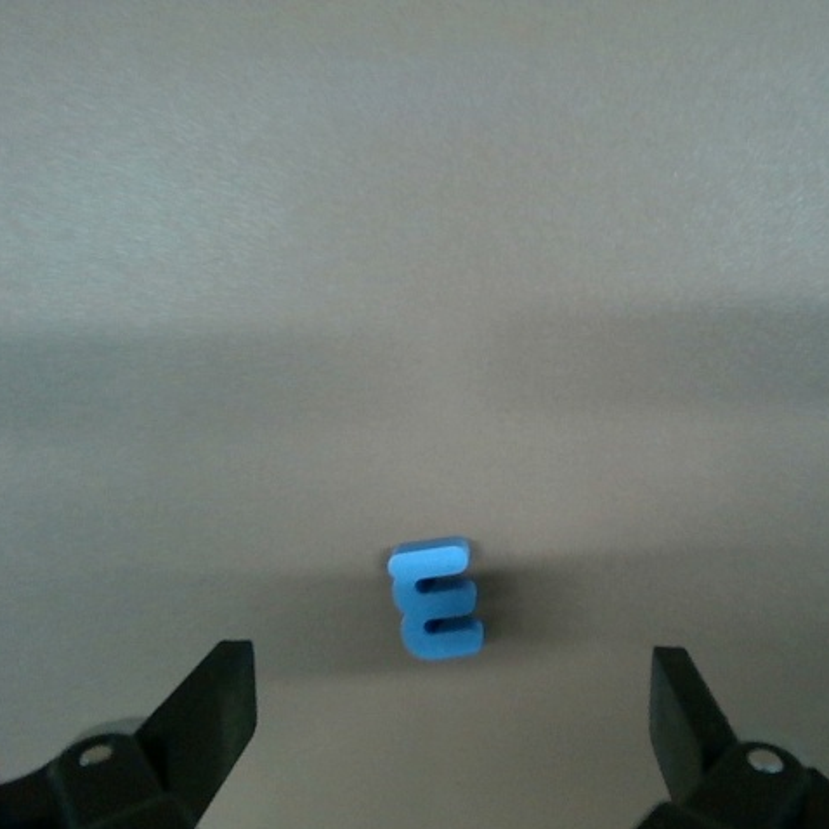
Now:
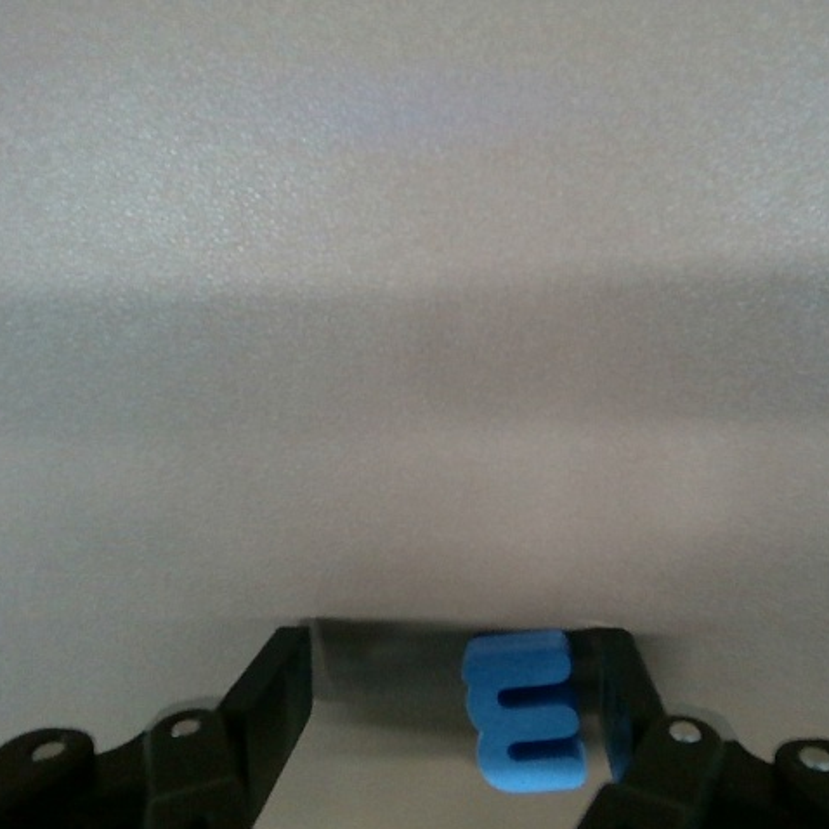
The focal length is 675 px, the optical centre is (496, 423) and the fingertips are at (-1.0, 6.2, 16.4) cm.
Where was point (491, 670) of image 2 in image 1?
[410, 566]
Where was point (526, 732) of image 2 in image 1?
[436, 612]
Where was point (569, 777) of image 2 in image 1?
[470, 646]
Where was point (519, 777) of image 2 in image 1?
[433, 647]
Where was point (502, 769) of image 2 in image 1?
[420, 641]
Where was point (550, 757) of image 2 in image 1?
[455, 630]
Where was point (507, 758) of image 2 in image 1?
[423, 632]
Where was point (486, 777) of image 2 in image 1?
[409, 649]
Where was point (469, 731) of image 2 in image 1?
[396, 618]
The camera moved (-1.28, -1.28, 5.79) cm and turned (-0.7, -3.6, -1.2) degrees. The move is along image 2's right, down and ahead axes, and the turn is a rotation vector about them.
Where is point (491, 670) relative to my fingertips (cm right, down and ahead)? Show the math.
Same point in image 1: (410, 566)
Lens distortion: small
Corrected for the turn = (410, 566) rotated by (0.7, 3.6, 1.2) degrees = (450, 555)
Shift in y = 555 - 670 = -115 px
Pixels from centre = 555 - 423 = 132 px
Depth = (focal length * move down - pixels from centre * move ahead) / shift = (675 * (-1.28) - 132 * 5.79) / (-115) = (-864 - 764.28) / (-115) = -1628.28 / (-115) = 14.2 cm
Right of the camera = (x - centre x) * depth / focal length = (491 - 496) * 14.2 / 675 = -0.1 cm
Down from the camera = (y - centre y) * depth / focal length = (670 - 423) * 14.2 / 675 = 5.2 cm
From the fingertips = (right, down, depth) - fingertips = (-0.1, 5.2, 14.2) - (-1.0, 6.2, 16.4) = (0.9, -1.0, -2.2) cm
Would the fingertips close on that exact spot? maybe
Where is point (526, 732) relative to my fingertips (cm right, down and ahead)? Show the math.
Same point in image 1: (436, 612)
Lens distortion: small
Corrected for the turn = (436, 612) rotated by (0.7, 3.6, 1.2) degrees = (475, 602)
Shift in y = 602 - 732 = -130 px
Pixels from centre = 602 - 423 = 179 px
Depth = (focal length * move down - pixels from centre * move ahead) / shift = (675 * (-1.28) - 179 * 5.79) / (-130) = (-864 - 1036.41) / (-130) = -1900.41 / (-130) = 14.6 cm
Right of the camera = (x - centre x) * depth / focal length = (526 - 496) * 14.6 / 675 = 0.6 cm
Down from the camera = (y - centre y) * depth / focal length = (732 - 423) * 14.6 / 675 = 6.7 cm
From the fingertips = (right, down, depth) - fingertips = (0.6, 6.7, 14.6) - (-1.0, 6.2, 16.4) = (1.6, 0.5, -1.8) cm
Would the fingertips close on that exact spot? yes
